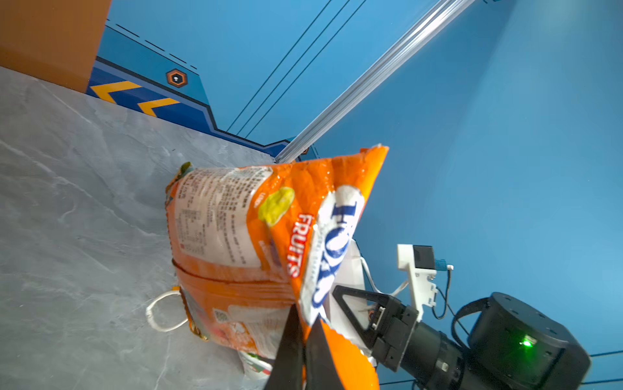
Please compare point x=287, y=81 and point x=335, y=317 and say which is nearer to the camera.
point x=335, y=317
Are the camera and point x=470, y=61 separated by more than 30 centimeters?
yes
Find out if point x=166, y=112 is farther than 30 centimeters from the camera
yes
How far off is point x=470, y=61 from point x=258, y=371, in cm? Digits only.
82.0
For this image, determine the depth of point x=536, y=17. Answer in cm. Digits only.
49.2
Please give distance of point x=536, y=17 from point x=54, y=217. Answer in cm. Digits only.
100.1
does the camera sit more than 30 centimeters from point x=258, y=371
yes
